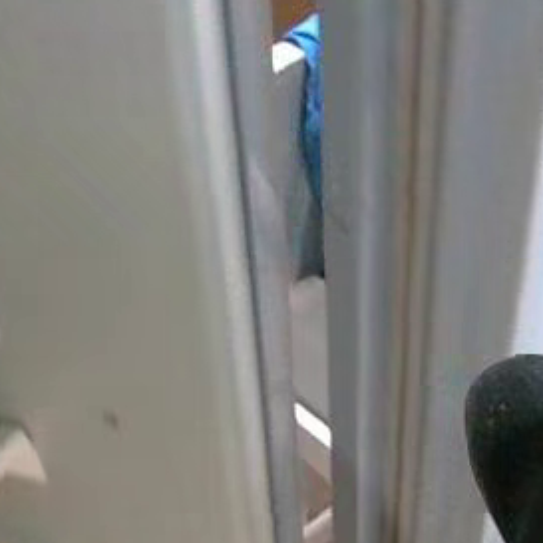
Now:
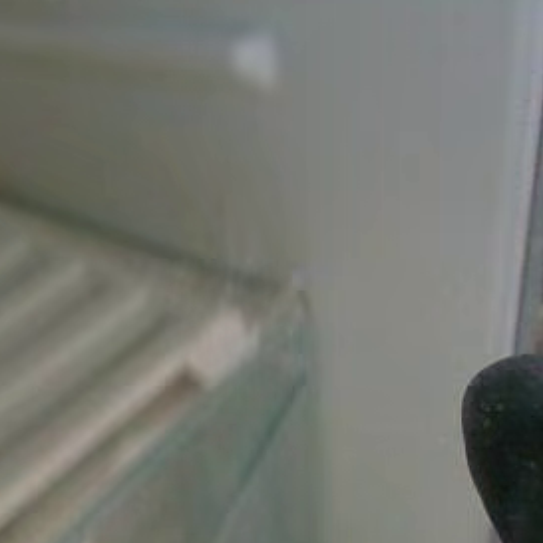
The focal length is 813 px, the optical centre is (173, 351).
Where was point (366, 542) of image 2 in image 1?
out of view
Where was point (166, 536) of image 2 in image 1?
out of view
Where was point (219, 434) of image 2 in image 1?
out of view
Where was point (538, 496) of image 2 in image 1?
on the gripper
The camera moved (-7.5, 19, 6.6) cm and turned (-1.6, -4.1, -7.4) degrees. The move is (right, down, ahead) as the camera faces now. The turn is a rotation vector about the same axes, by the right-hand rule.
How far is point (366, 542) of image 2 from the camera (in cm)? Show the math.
In image 1: out of view, so can't triangulate
Depth ~ 39.6 cm
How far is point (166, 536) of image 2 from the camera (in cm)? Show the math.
In image 1: out of view, so can't triangulate
Depth ~ 29.5 cm
